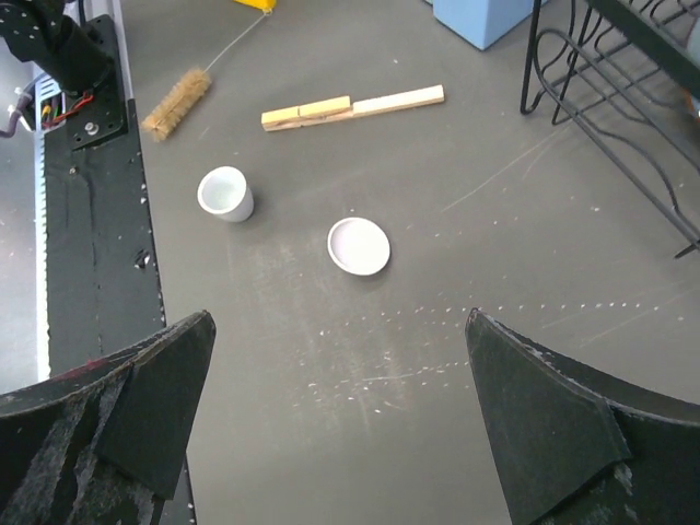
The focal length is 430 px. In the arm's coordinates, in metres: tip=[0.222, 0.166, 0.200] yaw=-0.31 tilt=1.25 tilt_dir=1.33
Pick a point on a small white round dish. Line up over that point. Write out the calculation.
Small white round dish: pixel (358, 245)
Where the gripper would land: (389, 383)
Gap right in the image ≈ -0.022 m
Gap up in the image ≈ 0.111 m
Image right, in the arm's axes = (cos(yaw), sin(yaw)) = (cos(-0.31), sin(-0.31)) = (0.952, -0.305)
Image up, in the arm's axes = (-sin(yaw), cos(yaw)) = (0.305, 0.952)
Move = gap right × image right + gap up × image up = -0.022 × (0.952, -0.305) + 0.111 × (0.305, 0.952) = (0.013, 0.112) m
Goal = tip + move = (0.222, 0.166) + (0.013, 0.112) = (0.235, 0.278) m
Distance to move = √(0.013² + 0.112²) = 0.113 m
Lined up already (within 0.02 m)? 0.113 ≥ 0.02, so no
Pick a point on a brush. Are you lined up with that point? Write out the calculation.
Brush: pixel (186, 93)
Where the gripper would land: (389, 383)
Gap right in the image ≈ -0.206 m
Gap up in the image ≈ 0.298 m
Image right, in the arm's axes = (cos(yaw), sin(yaw)) = (cos(-0.31), sin(-0.31)) = (0.952, -0.305)
Image up, in the arm's axes = (-sin(yaw), cos(yaw)) = (0.305, 0.952)
Move = gap right × image right + gap up × image up = -0.206 × (0.952, -0.305) + 0.298 × (0.305, 0.952) = (-0.105, 0.347) m
Goal = tip + move = (0.222, 0.166) + (-0.105, 0.347) = (0.117, 0.513) m
Distance to move = √((-0.105)² + 0.347²) = 0.363 m
Lined up (within 0.02 m)? 0.363 ≥ 0.02, so no
